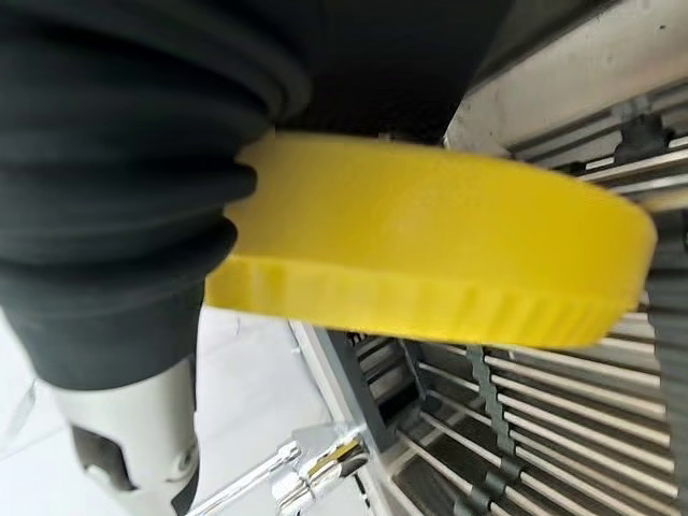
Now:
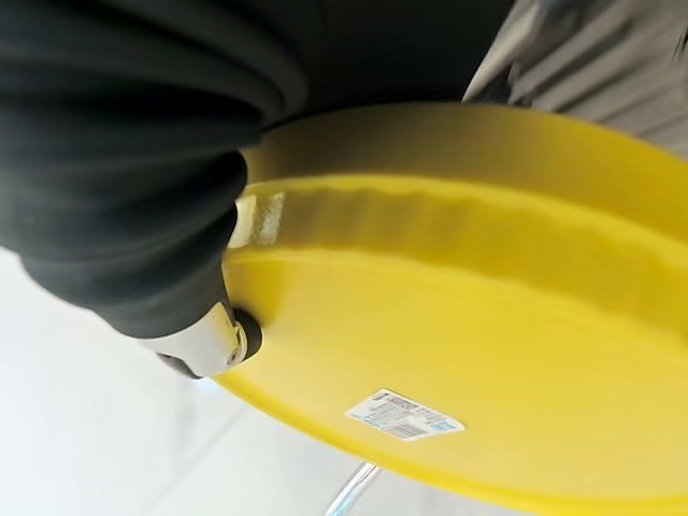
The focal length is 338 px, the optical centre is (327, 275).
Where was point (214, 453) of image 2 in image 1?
[21, 435]
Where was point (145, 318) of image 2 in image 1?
on the gripper
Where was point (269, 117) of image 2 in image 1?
on the gripper
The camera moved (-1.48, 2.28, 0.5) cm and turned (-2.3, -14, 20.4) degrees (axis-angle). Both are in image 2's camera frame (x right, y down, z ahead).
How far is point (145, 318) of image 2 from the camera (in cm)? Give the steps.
In image 1: it moves with the camera, so can't triangulate
Depth ≈ 7.5 cm
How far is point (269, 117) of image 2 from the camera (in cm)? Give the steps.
In image 1: it moves with the camera, so can't triangulate
Depth ≈ 6.5 cm
